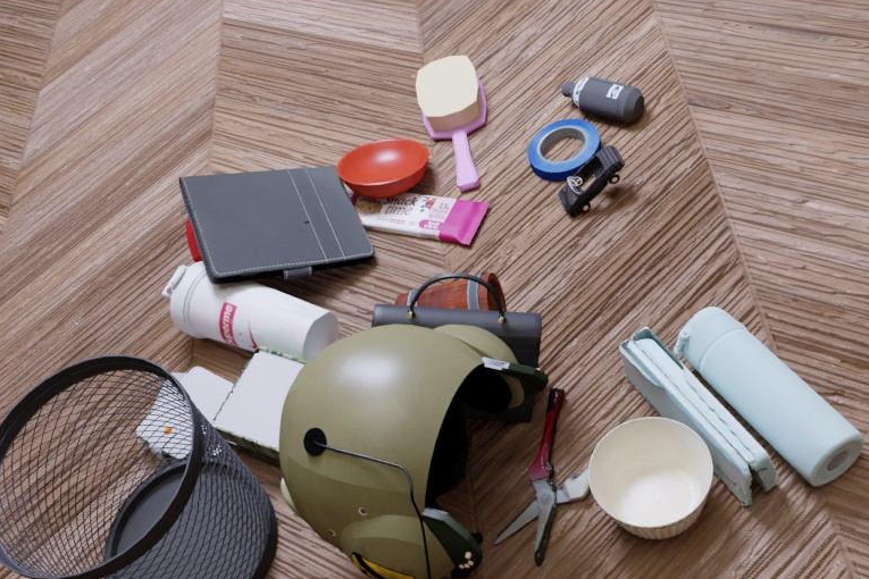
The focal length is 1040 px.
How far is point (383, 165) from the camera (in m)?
1.34
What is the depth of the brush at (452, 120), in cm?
139.1
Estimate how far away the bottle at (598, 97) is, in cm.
133.7
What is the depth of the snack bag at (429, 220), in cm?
133.1
